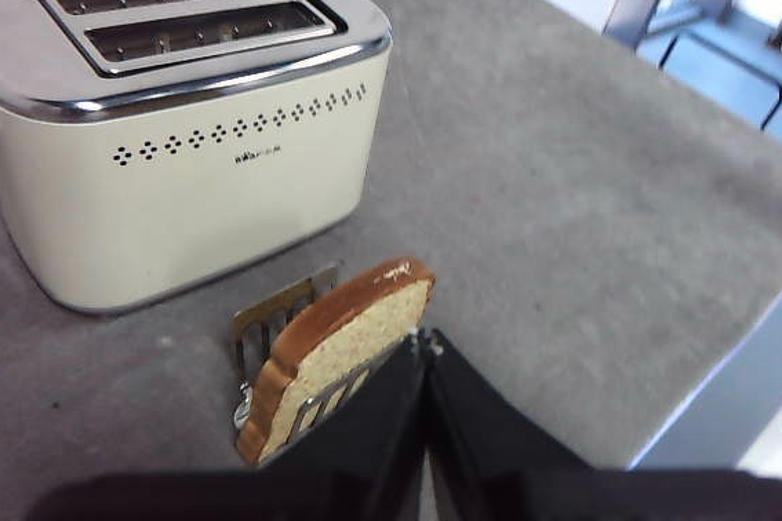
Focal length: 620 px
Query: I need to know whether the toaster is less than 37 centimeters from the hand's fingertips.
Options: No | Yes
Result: Yes
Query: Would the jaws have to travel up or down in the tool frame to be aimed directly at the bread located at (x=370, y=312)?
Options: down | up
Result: down
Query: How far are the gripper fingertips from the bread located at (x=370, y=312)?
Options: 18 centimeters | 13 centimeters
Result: 18 centimeters
